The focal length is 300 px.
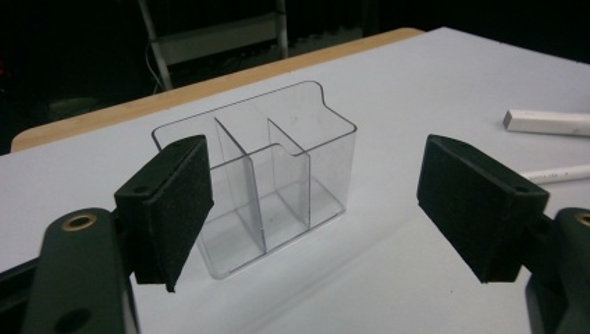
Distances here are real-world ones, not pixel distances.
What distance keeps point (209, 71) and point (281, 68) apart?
5.130ft

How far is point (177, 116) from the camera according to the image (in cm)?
40.7

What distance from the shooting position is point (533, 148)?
1.082ft

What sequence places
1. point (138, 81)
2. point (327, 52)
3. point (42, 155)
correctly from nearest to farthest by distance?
point (42, 155) → point (327, 52) → point (138, 81)

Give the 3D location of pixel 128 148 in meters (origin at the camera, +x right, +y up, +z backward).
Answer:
(-0.196, 0.022, -0.354)

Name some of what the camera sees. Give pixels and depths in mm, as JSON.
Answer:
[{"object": "organizer", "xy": [269, 183], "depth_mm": 193}]

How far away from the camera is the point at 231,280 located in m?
0.222

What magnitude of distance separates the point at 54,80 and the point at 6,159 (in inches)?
65.25

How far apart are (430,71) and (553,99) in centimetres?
16.6

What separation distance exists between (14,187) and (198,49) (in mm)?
1529

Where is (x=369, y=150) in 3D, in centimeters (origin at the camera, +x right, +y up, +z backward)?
(8.2, 1.8, -33.5)

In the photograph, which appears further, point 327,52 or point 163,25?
point 163,25

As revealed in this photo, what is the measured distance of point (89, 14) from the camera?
1.449 meters

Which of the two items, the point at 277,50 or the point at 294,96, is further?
the point at 277,50

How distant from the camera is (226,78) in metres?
0.535

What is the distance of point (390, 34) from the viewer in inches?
27.34

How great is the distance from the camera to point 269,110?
24.0 centimetres

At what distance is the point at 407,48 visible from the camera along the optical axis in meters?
0.576
